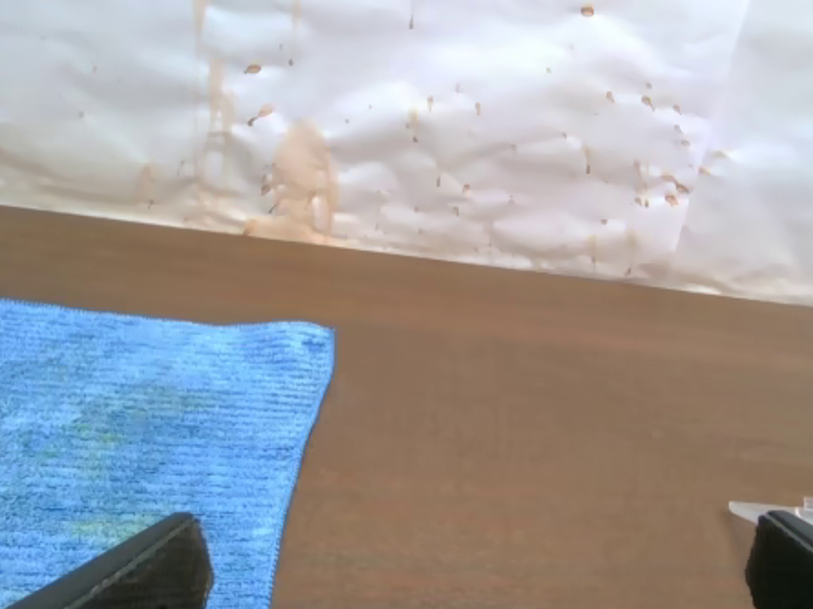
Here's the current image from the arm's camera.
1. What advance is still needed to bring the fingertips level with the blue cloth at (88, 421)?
190 mm.
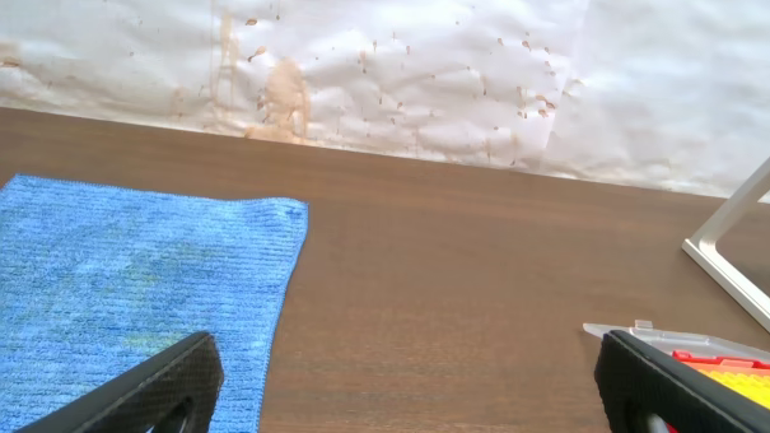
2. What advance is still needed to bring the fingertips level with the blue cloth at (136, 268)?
189 mm.
